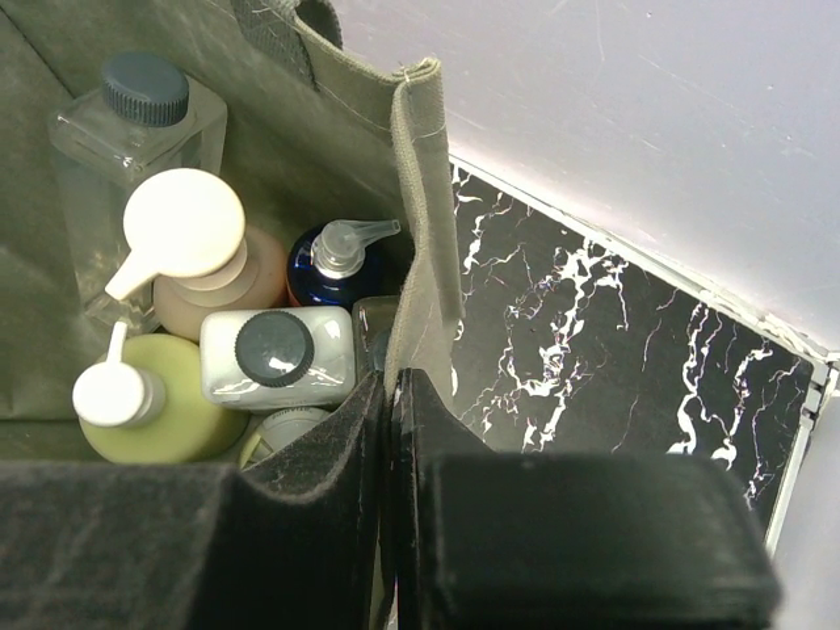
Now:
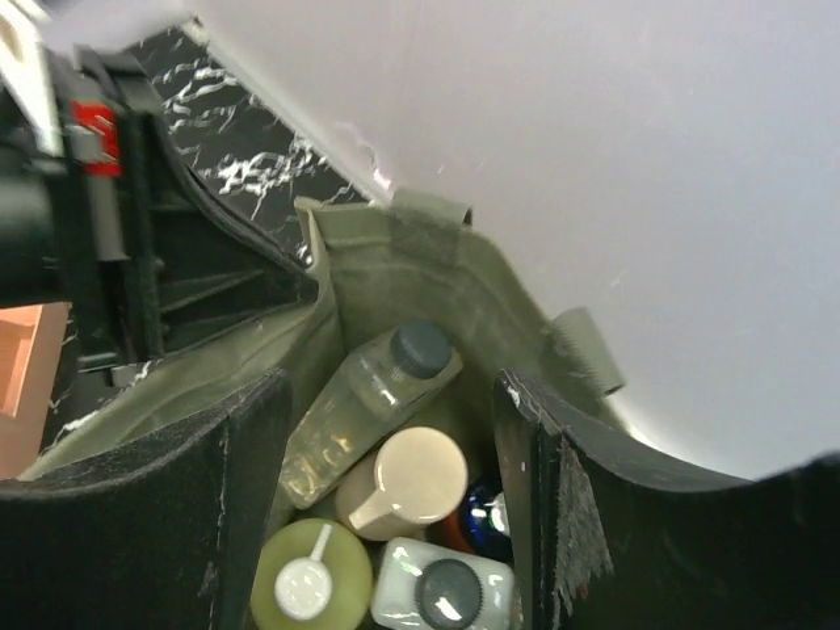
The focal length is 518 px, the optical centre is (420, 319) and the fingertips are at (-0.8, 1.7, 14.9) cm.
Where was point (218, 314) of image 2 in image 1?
out of view
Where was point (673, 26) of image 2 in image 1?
out of view
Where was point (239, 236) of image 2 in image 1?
out of view
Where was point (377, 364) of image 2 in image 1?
[90, 121]
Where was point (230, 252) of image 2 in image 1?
out of view
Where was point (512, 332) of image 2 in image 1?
[219, 24]
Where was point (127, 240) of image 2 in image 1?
out of view
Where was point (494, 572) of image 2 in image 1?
[323, 315]
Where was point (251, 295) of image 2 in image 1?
out of view
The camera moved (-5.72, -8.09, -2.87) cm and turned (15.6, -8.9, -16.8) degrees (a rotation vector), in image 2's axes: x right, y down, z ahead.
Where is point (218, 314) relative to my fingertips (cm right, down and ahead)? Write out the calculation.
In image 1: out of view, so can't triangulate
Depth by eye ~ 21.9 cm
Right of the camera = (x - centre x) * depth / focal length = (218 - 420) * 21.9 / 518 = -8.5 cm
Down from the camera = (y - centre y) * depth / focal length = (314 - 319) * 21.9 / 518 = -0.2 cm
Offset = (right, down, depth) - fingertips = (-8.5, -0.2, 21.9) - (-0.8, 1.7, 14.9) = (-7.7, -1.9, 7.0) cm
Between the fingers? no
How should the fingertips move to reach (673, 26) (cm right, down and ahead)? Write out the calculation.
In image 1: out of view, so can't triangulate
Depth by eye ~ 28.2 cm
Right of the camera ~ 14.0 cm
Down from the camera ~ -16.2 cm
Offset = (right, down, depth) - fingertips = (14.0, -16.2, 28.2) - (-0.8, 1.7, 14.9) = (14.8, -17.9, 13.3) cm
Between the fingers? no
